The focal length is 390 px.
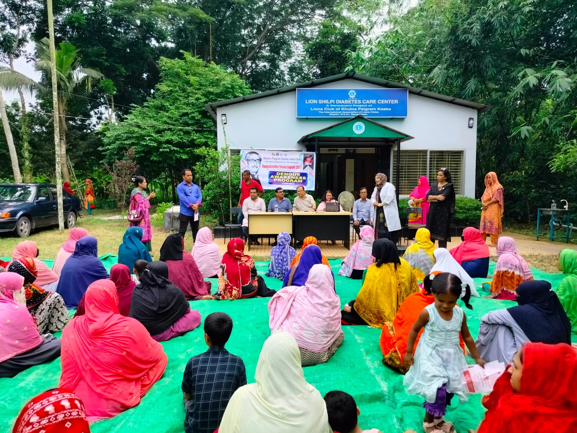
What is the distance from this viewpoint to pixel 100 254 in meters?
8.80

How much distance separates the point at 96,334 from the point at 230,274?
2.59 metres

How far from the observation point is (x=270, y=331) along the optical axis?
4.43m

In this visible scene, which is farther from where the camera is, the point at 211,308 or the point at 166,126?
the point at 166,126

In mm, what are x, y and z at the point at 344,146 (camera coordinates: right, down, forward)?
(1986, -2487, 13875)

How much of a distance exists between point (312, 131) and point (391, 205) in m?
6.01

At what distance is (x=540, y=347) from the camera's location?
1.68m

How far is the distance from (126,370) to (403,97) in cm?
1238

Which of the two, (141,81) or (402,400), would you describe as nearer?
(402,400)

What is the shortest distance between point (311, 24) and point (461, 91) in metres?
17.0

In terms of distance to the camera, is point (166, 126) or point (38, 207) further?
point (166, 126)

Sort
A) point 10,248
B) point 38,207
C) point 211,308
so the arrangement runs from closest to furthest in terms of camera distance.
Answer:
point 211,308
point 10,248
point 38,207

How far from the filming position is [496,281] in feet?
18.4

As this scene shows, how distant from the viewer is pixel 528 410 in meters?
1.71

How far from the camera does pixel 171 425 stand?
2801 millimetres

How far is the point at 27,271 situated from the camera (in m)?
4.18

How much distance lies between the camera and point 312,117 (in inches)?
517

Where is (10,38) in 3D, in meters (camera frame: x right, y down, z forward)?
(-13.70, -8.78, 19.17)

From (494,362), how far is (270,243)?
8181mm

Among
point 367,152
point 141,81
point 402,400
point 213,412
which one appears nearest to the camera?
point 213,412

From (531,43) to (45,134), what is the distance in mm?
22703

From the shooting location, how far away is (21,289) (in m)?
3.80

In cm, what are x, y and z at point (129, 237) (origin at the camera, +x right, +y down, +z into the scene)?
(-251, 34, 614)
